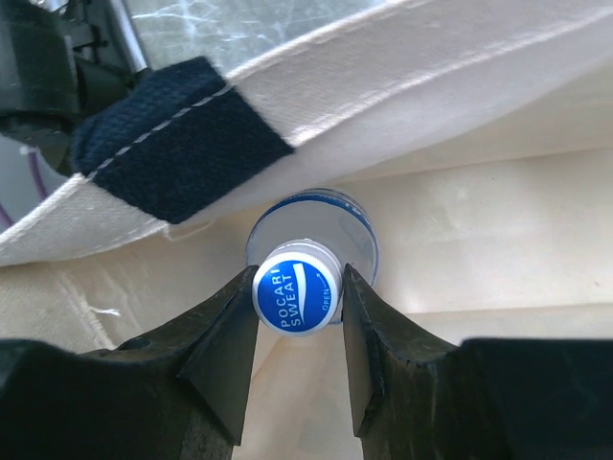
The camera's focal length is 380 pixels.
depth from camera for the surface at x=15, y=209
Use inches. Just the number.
15.8
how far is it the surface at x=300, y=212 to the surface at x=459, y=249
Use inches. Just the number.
7.4
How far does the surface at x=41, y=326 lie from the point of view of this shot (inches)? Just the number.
4.0
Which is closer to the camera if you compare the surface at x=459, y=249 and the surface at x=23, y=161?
surface at x=459, y=249
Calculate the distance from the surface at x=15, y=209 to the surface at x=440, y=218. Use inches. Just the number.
17.2
